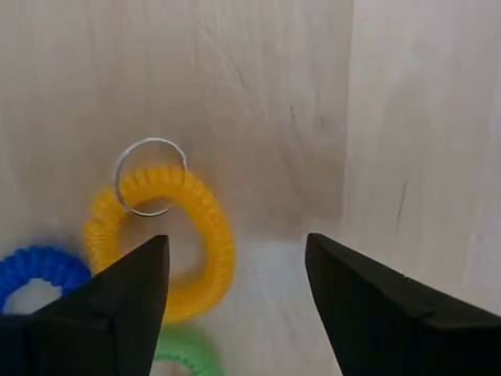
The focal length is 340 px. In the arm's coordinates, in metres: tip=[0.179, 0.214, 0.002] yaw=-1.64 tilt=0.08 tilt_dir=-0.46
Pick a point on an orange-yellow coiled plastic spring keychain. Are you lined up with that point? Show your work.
Orange-yellow coiled plastic spring keychain: pixel (170, 182)
Going straight down, the gripper lands at: (235, 247)
Error right in the image ≈ -0.021 m
Error up in the image ≈ 0.022 m
Image right, in the arm's axes = (cos(yaw), sin(yaw)) = (cos(-1.64), sin(-1.64)) = (-0.069, -0.998)
Image up, in the arm's axes = (-sin(yaw), cos(yaw)) = (0.998, -0.069)
Move = error right × image right + error up × image up = -0.021 × (-0.069, -0.998) + 0.022 × (0.998, -0.069) = (0.023, 0.019) m
Target = tip + move = (0.179, 0.214) + (0.023, 0.019) = (0.202, 0.233) m
Distance to move = √(0.023² + 0.019²) = 0.030 m
Lined up (within 0.02 m)? 0.030 ≥ 0.02, so no
